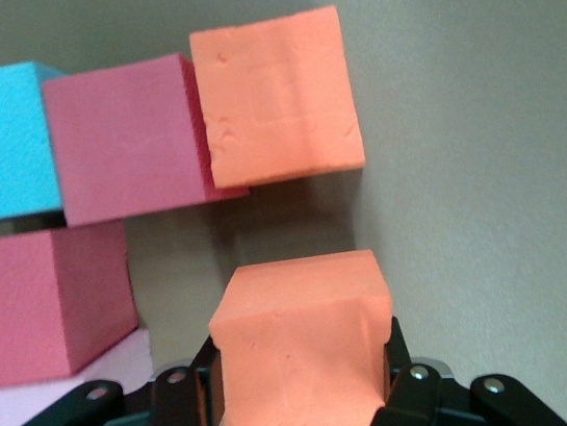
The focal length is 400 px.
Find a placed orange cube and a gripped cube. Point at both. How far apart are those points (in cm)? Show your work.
Placed orange cube: pixel (277, 94), depth: about 15.2 cm
Gripped cube: pixel (302, 336), depth: about 13.0 cm
Difference across the image: about 8.4 cm
Depth difference = 15.2 - 13.0 = 2.2 cm
Distance = sqrt(difference across the image^2 + depth difference^2) = sqrt(8.4^2 + 2.2^2) = 8.7 cm
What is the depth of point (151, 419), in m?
0.089
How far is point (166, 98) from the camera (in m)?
0.154
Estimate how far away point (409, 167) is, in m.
0.209
